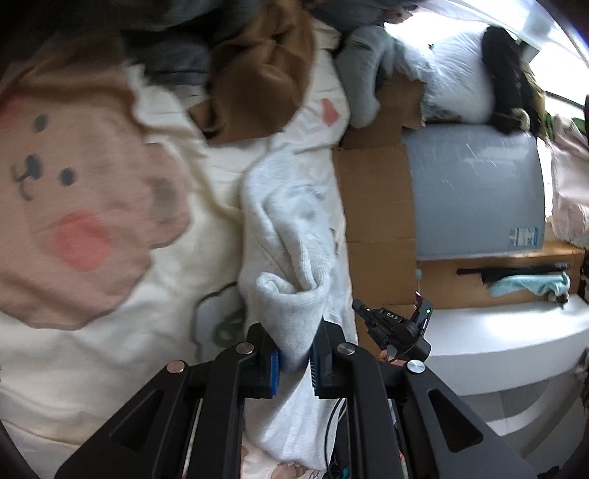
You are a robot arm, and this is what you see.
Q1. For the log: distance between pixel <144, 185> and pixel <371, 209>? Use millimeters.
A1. My estimate is 635 millimeters.

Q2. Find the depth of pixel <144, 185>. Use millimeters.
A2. 125 millimeters or so.

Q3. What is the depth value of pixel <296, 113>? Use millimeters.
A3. About 208 millimeters from the camera.

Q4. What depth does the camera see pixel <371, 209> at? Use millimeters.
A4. The depth is 658 millimeters.

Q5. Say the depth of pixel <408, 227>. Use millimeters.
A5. It's about 625 millimeters away.

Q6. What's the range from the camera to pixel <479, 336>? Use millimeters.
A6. Roughly 631 millimeters from the viewpoint.

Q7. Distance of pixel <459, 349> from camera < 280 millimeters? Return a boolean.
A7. false

